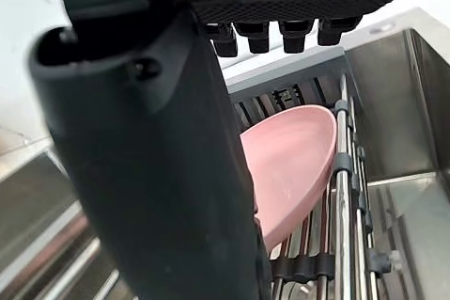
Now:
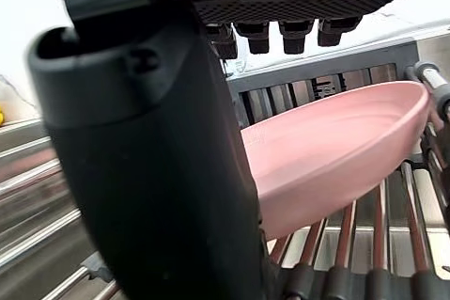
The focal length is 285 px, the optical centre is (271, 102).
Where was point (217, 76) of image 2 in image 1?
on the gripper
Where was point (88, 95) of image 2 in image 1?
on the gripper
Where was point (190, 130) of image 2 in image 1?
on the gripper
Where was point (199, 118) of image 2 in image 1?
on the gripper
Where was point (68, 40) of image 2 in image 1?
on the gripper
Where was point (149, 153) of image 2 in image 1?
on the gripper
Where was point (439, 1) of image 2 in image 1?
out of view
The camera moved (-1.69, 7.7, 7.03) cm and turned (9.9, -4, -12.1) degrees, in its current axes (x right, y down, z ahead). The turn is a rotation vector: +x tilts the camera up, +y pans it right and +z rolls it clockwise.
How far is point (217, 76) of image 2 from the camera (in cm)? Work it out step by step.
Match in image 1: it moves with the camera, so can't triangulate
Estimated depth ≈ 7.0 cm
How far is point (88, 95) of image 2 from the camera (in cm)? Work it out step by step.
Match in image 1: it moves with the camera, so can't triangulate
Estimated depth ≈ 4.9 cm
